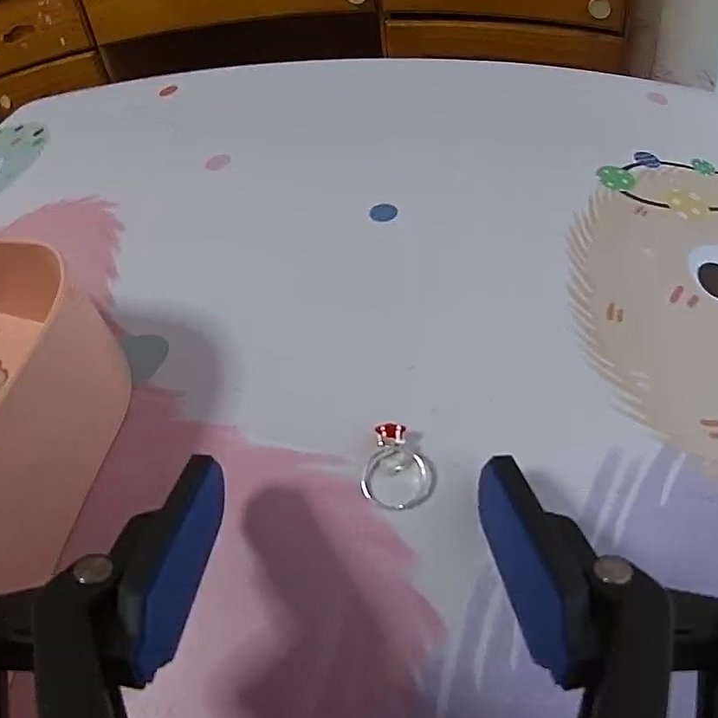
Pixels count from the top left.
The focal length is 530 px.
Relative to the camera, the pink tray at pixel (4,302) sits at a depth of 18 centimeters.
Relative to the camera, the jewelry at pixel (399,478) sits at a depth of 13 centimeters.
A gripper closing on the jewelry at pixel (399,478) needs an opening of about 2 centimeters.
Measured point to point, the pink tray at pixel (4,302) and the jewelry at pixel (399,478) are 17 centimeters apart.
